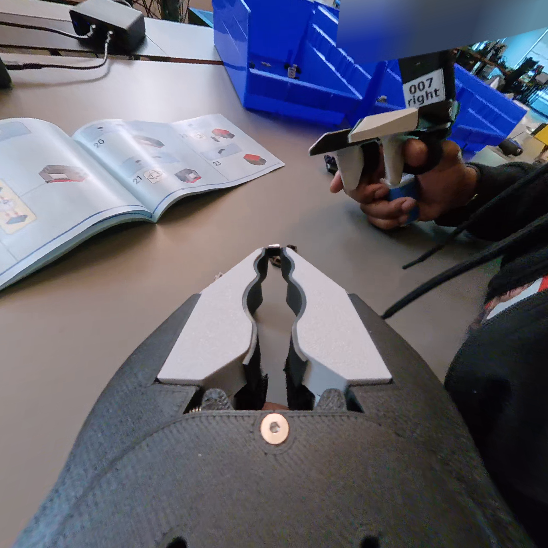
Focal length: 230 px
Query: What distance is the spot at (103, 394) from the camera at? Round it.
Result: 6 centimetres
Query: distance from camera to the spot at (238, 260)? Round it.
Result: 20 centimetres
Query: I'm trying to tell which is farther from the camera, the spot at (68, 408) or the spot at (82, 8).
Result: the spot at (82, 8)
Query: Can you tell how far the spot at (546, 187) is from the camera? Round it.
Result: 25 centimetres
Query: What's the camera's distance to the spot at (166, 75)? Round it.
Result: 34 centimetres
Query: Distance from the spot at (188, 115) to the spot at (82, 8)? Round it.
Result: 22 centimetres
Query: please estimate depth for the spot at (188, 115)
Round it.
Result: 30 centimetres
